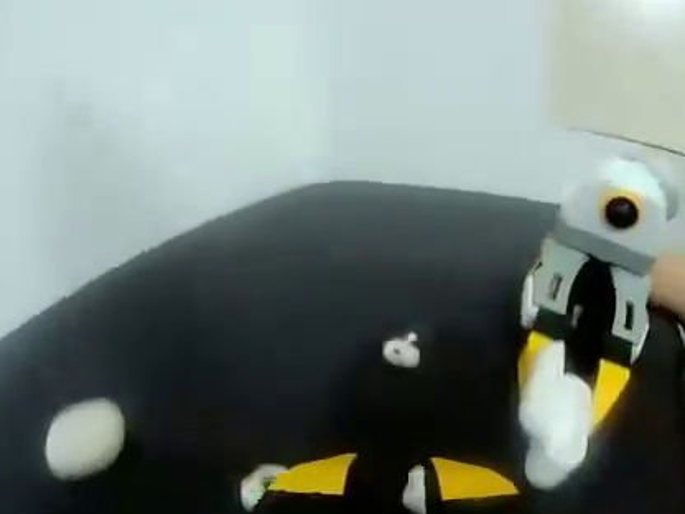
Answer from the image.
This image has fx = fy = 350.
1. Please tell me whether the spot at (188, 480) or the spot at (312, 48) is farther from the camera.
the spot at (312, 48)
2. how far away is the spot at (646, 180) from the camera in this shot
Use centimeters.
15.4 cm
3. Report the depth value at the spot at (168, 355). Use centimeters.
24.8 cm
